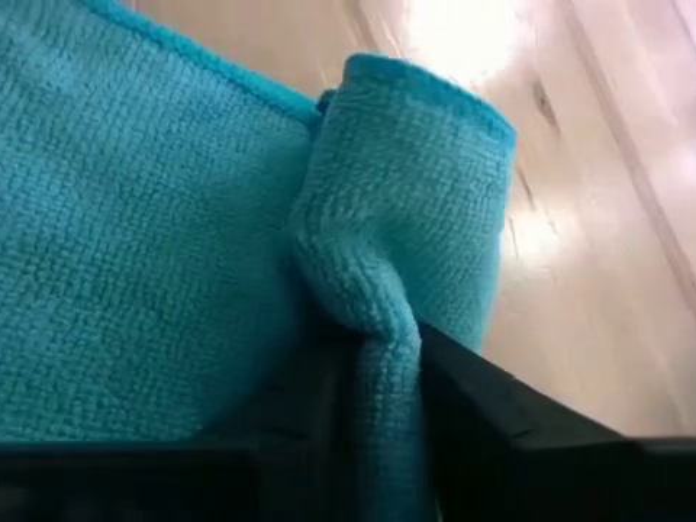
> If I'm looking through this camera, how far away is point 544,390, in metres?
0.143
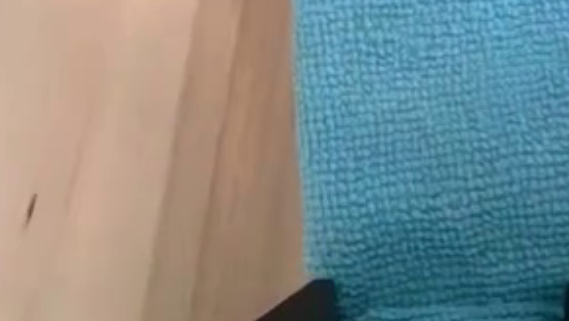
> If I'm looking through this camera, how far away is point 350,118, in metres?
0.116
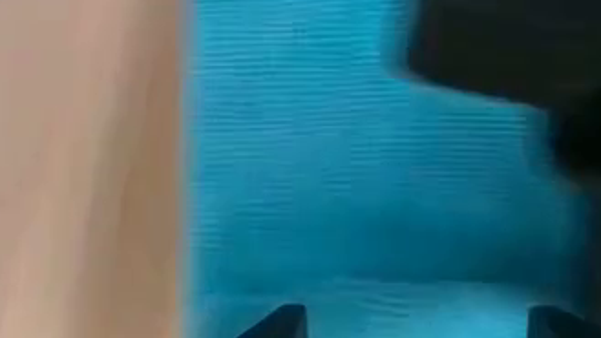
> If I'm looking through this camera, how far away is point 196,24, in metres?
0.179
